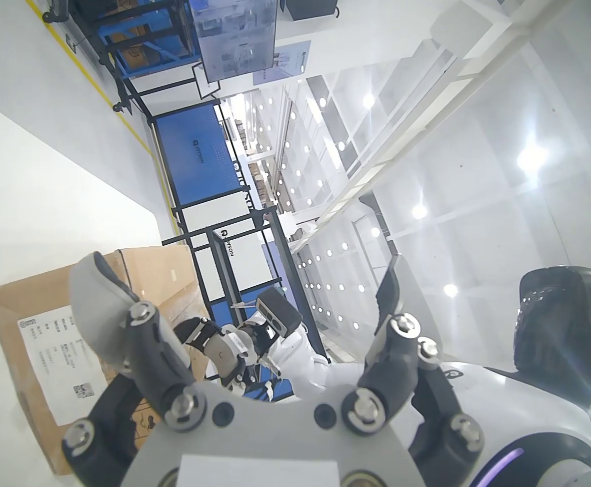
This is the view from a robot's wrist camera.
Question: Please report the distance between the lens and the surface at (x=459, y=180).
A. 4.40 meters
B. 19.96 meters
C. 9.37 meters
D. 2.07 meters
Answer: A. 4.40 meters

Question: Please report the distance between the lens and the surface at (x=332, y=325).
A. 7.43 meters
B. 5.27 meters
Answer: A. 7.43 meters

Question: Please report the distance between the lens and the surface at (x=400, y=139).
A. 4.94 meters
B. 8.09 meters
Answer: A. 4.94 meters

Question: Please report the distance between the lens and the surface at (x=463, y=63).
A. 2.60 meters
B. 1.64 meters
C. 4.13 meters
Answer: C. 4.13 meters

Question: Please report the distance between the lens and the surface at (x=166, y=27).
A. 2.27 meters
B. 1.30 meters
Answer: A. 2.27 meters

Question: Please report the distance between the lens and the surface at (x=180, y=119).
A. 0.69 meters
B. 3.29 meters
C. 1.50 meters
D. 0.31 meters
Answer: B. 3.29 meters

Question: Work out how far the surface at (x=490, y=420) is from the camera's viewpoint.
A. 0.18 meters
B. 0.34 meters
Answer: B. 0.34 meters

